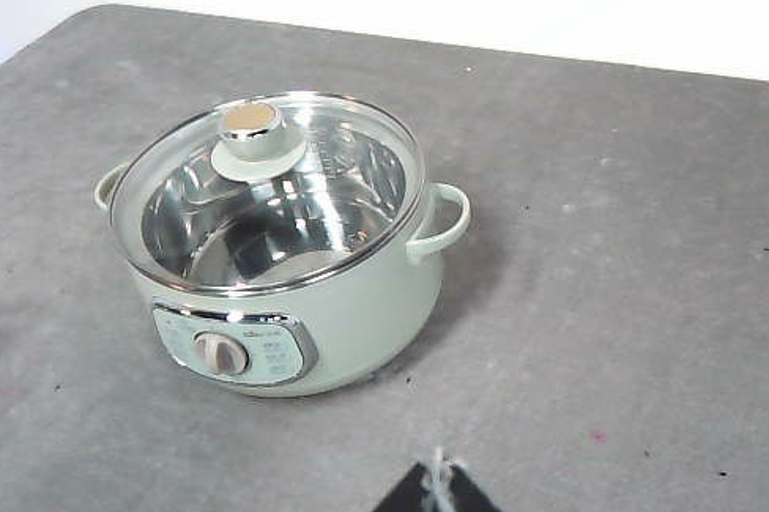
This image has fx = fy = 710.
If the handle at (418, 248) were exchanged with the knob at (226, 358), would the handle have to travel leftward in the camera's view?
A. no
B. yes
B
To get the knob more centred, should the arm rotate the camera a bit left?
A. yes
B. no
A
